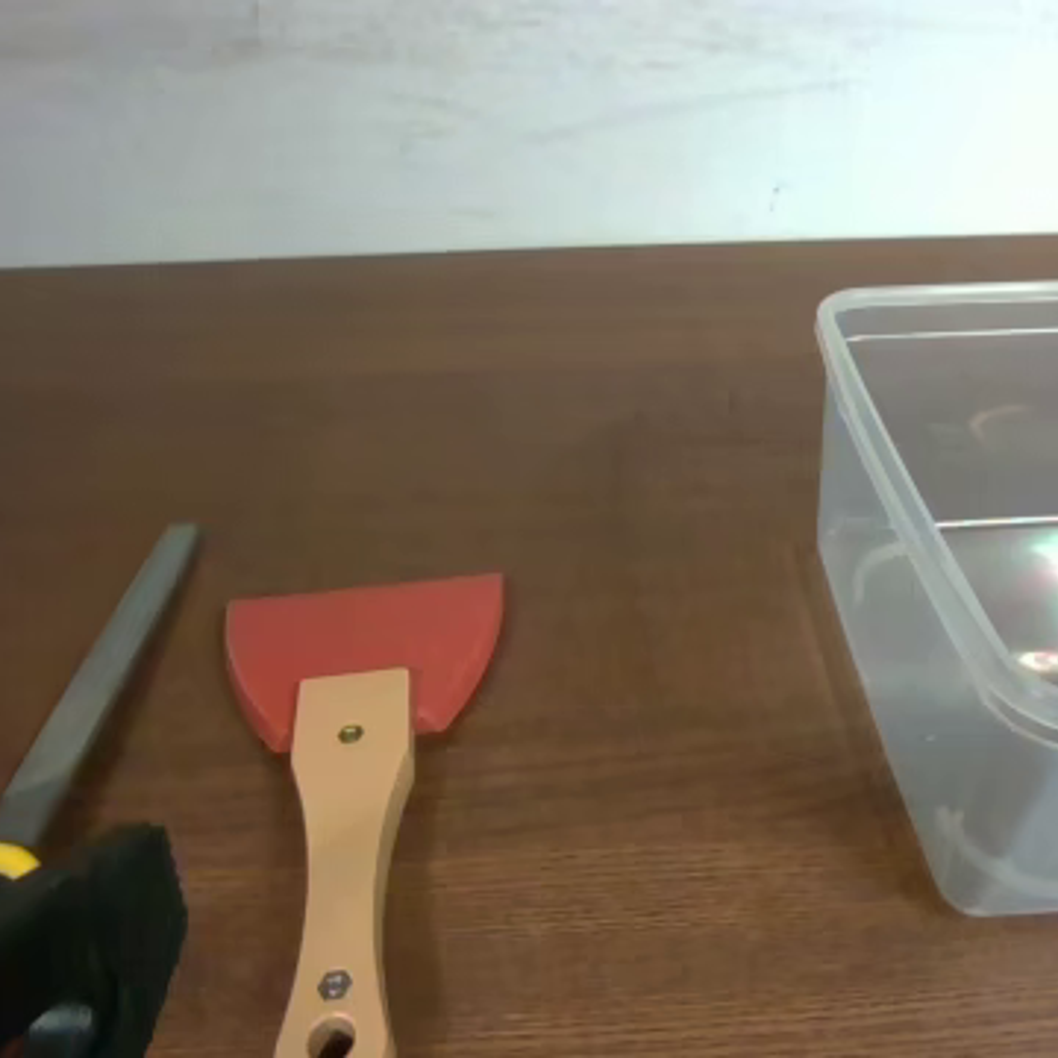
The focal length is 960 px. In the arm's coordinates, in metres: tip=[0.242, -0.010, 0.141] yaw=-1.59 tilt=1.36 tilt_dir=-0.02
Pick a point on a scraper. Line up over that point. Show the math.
Scraper: pixel (357, 794)
Going straight down, the gripper lands: below the picture
Gap right in the picture ≈ -0.077 m
Gap up in the picture ≈ 0.108 m
Picture right, in the arm's axes = (cos(yaw), sin(yaw)) = (cos(-1.59), sin(-1.59)) = (-0.019, -1.000)
Picture up, in the arm's axes = (-sin(yaw), cos(yaw)) = (1.000, -0.019)
Move = gap right × picture right + gap up × picture up = -0.077 × (-0.019, -1.000) + 0.108 × (1.000, -0.019) = (0.109, 0.075) m
Target = tip + move = (0.242, -0.010) + (0.109, 0.075) = (0.351, 0.065) m
Length of the move = √(0.109² + 0.075²) = 0.132 m
Lined up already (within 0.02 m)? 0.132 ≥ 0.02, so no
